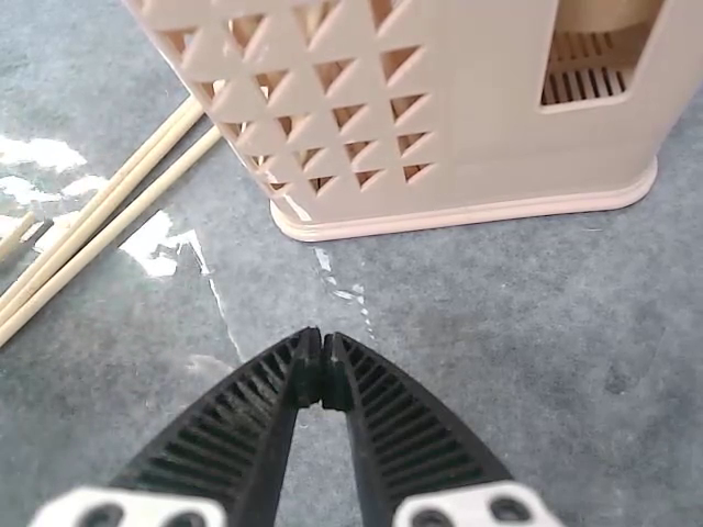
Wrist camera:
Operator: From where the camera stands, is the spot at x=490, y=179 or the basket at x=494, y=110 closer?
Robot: basket at x=494, y=110
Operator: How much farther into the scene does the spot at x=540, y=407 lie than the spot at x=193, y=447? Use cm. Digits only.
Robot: 7.1
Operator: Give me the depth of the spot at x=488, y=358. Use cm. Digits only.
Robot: 16.7
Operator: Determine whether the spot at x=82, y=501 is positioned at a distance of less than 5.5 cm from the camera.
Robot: no
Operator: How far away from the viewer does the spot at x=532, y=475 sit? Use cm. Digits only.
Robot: 15.0
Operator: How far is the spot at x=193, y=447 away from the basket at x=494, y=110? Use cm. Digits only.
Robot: 10.8
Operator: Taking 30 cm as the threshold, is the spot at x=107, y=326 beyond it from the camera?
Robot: no
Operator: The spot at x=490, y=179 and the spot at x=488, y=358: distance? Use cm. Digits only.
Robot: 6.0
